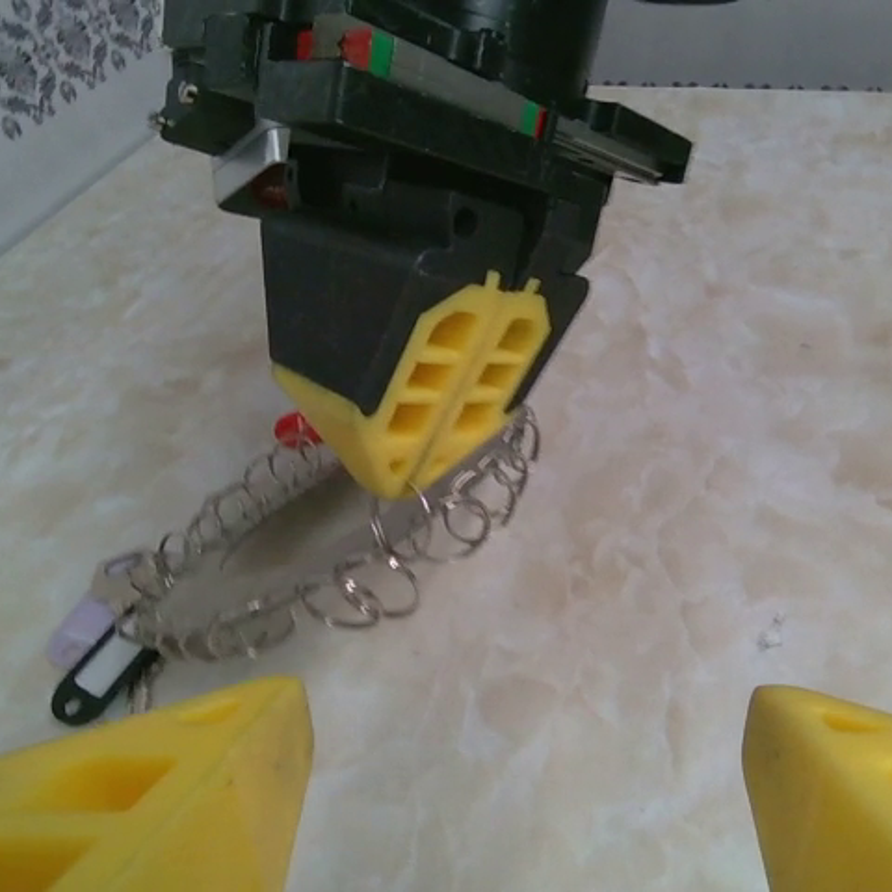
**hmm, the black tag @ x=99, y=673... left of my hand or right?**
left

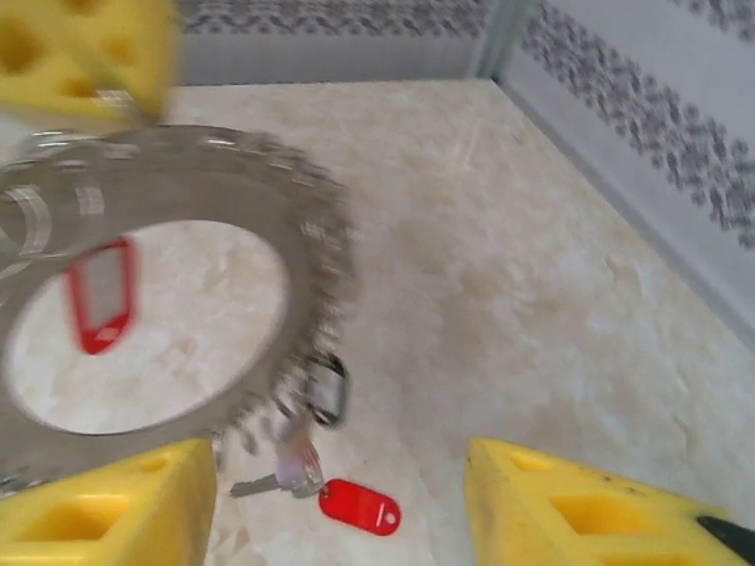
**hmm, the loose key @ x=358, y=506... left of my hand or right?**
right

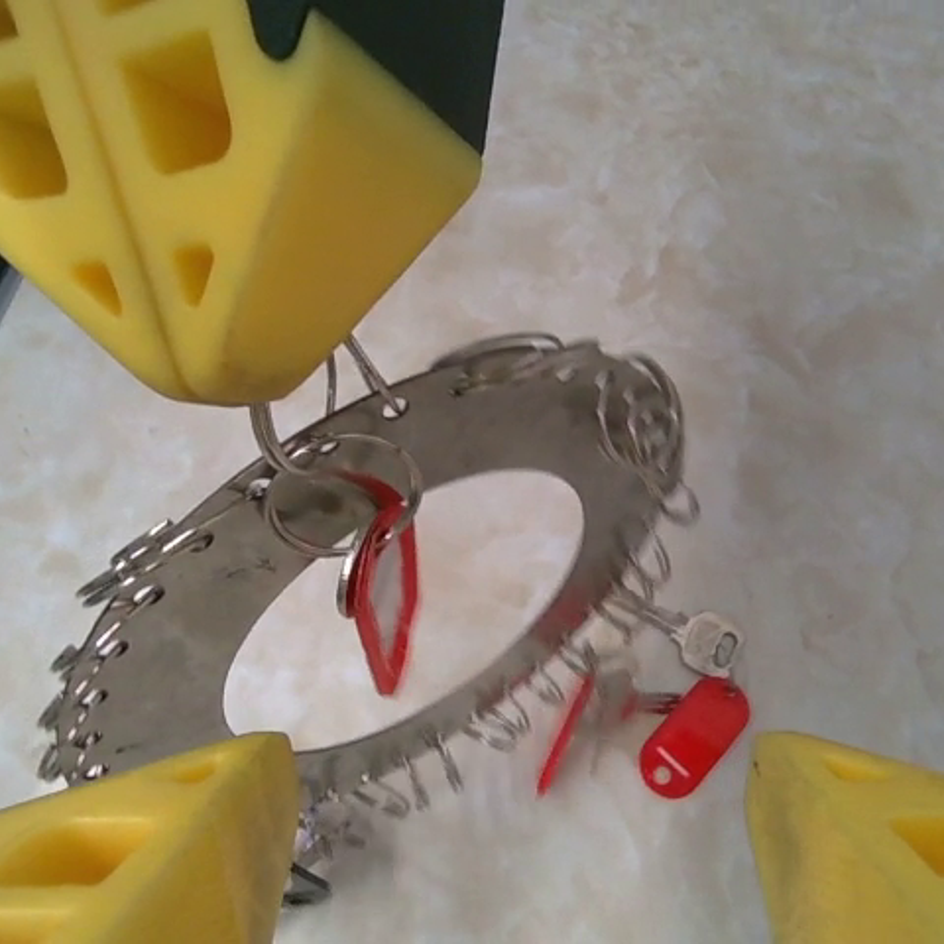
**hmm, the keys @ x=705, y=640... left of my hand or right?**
right

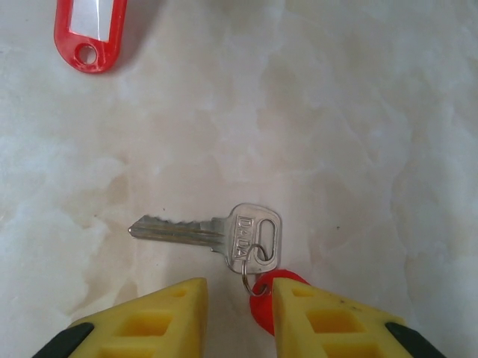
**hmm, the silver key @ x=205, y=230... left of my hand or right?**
left

